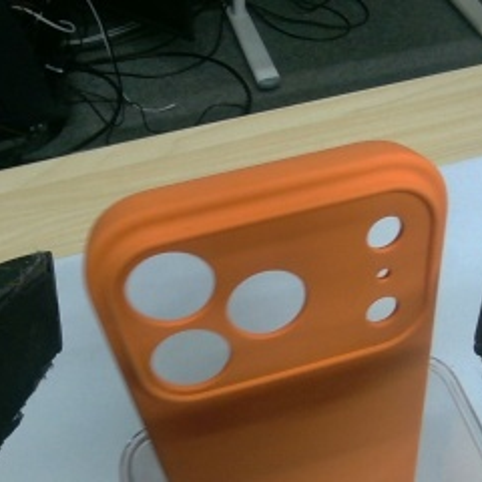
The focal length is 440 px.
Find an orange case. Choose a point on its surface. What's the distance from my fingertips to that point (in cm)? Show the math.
Where the fingertips would meet: pixel (268, 266), depth ≈ 11.2 cm
Orange case: pixel (304, 414), depth ≈ 10.6 cm
Ahead = object depth - fingertip depth = 10.6 - 11.2 = -0.6 cm
Right of the fingertips ≈ 0.8 cm
Down from the fingertips ≈ 3.6 cm
Distance = sqrt(ahead^2 + right^2 + down^2) = sqrt((-0.6)^2 + 0.8^2 + 3.6^2) = 3.7 cm
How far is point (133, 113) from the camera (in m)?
1.287
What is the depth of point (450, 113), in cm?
31.2
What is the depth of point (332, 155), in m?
0.084
